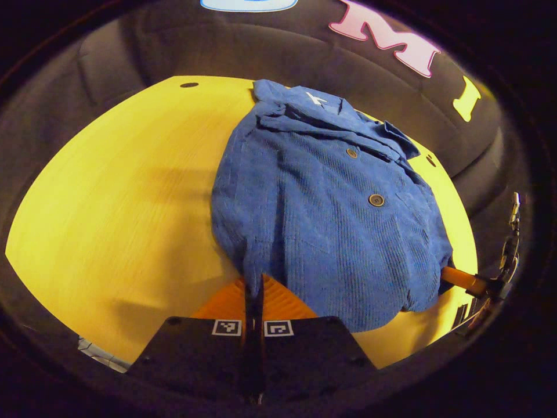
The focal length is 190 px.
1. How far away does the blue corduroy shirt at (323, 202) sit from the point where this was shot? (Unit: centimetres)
21
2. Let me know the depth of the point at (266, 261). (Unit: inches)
6
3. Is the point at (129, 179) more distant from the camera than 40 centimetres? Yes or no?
No
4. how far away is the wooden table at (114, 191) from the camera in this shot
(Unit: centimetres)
16
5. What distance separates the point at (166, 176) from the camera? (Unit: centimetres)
19
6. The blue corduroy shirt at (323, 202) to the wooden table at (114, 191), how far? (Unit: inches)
10
